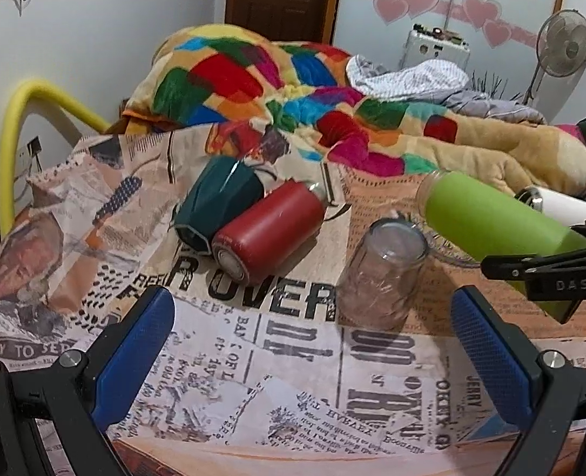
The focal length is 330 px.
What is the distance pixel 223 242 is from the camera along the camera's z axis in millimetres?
279

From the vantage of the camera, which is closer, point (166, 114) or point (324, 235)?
point (324, 235)

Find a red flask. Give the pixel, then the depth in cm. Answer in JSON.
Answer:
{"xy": [269, 230], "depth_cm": 29.5}

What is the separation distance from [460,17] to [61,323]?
2333 millimetres

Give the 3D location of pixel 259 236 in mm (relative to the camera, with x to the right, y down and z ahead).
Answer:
(-29, -1, 288)

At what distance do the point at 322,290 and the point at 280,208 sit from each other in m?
0.088

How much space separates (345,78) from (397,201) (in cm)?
62.1

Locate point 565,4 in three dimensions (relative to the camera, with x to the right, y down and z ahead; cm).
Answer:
(181.2, -148.2, 120.2)

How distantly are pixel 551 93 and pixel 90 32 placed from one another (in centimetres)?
266.8

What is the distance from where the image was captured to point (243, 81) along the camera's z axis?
27.04 inches

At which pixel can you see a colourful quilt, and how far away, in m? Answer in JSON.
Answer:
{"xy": [312, 100], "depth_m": 0.805}

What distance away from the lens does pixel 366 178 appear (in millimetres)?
575

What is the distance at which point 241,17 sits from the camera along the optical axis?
91.39 inches

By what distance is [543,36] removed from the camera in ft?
3.611

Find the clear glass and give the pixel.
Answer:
(382, 273)

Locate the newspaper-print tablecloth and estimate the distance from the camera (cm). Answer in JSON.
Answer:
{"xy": [258, 365], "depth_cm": 26.0}

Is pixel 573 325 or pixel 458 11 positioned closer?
pixel 573 325

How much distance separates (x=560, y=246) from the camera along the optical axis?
189mm

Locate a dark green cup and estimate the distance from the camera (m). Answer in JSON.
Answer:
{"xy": [215, 198], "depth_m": 0.309}

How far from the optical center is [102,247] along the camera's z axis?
0.430 meters

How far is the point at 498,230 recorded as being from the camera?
0.727ft

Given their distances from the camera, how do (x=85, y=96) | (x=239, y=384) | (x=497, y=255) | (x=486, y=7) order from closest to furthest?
(x=497, y=255)
(x=239, y=384)
(x=85, y=96)
(x=486, y=7)
